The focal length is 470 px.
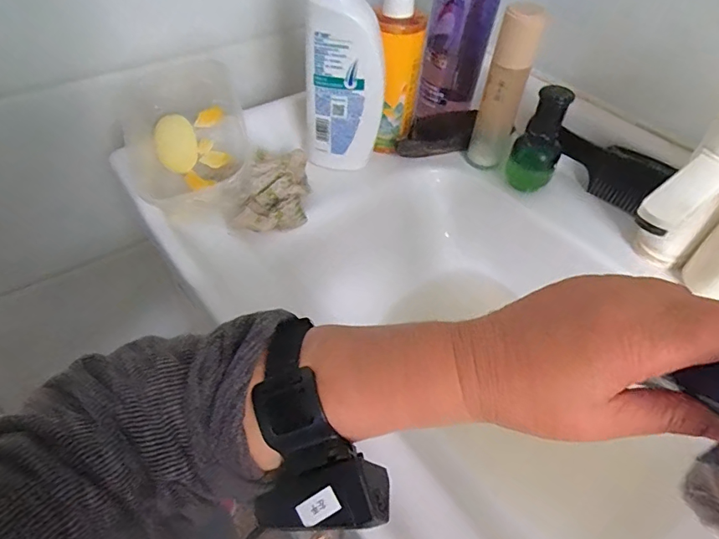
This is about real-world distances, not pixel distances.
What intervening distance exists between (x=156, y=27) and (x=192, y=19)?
0.067 m

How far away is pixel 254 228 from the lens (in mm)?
454

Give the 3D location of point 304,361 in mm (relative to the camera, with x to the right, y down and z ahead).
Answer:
(-30, 50, 256)

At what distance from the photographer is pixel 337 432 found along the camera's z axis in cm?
25.3

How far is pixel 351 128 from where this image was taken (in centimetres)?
49.9

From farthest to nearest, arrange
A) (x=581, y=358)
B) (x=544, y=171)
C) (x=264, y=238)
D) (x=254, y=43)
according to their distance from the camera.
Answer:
(x=254, y=43), (x=544, y=171), (x=264, y=238), (x=581, y=358)

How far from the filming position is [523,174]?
51.9cm

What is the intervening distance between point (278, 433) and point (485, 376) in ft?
0.359

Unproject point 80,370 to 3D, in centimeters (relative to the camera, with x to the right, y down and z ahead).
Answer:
(-16.1, 5.8, 27.0)

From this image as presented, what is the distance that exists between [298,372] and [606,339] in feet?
0.489

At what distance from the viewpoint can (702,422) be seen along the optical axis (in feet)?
0.706

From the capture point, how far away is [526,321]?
23.8 cm

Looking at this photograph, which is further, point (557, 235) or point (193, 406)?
point (557, 235)

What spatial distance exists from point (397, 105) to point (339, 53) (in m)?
0.097

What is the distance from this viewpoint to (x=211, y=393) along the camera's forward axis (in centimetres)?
24.7

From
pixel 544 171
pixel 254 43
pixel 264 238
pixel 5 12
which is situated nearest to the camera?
pixel 5 12

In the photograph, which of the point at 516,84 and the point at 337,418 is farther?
the point at 516,84

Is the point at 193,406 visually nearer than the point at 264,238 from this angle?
Yes

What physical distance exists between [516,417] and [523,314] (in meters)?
0.052

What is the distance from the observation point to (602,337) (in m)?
0.210

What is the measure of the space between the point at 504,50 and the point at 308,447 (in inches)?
15.95

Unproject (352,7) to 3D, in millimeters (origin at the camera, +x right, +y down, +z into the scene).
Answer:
(-6, -237, 427)

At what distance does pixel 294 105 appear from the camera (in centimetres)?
58.1
